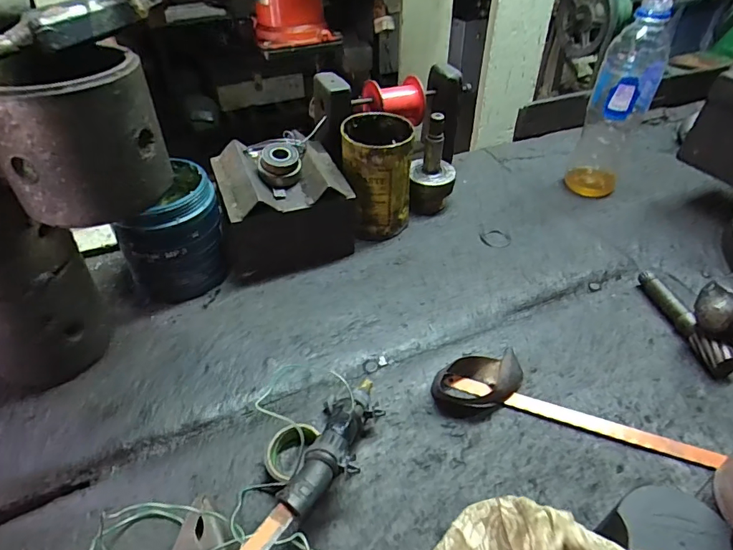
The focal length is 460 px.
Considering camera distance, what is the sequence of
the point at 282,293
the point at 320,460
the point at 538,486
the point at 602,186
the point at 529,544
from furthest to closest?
the point at 602,186 > the point at 282,293 > the point at 538,486 > the point at 320,460 > the point at 529,544

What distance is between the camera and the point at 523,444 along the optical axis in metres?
0.336

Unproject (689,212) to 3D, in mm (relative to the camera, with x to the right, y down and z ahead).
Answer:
(381, -74, 548)

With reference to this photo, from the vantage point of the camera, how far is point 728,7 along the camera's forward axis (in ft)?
3.666

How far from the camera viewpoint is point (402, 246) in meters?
0.507

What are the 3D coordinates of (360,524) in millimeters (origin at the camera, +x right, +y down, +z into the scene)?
(-4, 160, 297)

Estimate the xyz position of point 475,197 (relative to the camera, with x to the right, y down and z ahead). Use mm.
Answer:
(136, -96, 579)

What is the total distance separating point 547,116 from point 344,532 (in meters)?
0.642

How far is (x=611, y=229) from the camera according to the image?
535 mm

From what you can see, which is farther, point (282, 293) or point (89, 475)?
point (282, 293)

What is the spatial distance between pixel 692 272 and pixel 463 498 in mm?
349

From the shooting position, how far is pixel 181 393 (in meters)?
0.363

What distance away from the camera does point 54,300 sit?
33.8cm

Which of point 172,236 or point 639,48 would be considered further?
point 639,48

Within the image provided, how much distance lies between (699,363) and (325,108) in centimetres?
41.0

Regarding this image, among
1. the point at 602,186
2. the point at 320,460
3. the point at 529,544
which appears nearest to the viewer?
the point at 529,544

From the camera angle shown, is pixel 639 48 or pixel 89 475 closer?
pixel 89 475

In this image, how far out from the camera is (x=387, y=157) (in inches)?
17.53

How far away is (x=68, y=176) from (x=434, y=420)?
11.18 inches

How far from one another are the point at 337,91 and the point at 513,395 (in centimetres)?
32.7

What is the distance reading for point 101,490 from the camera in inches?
12.43

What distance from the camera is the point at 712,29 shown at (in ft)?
3.816
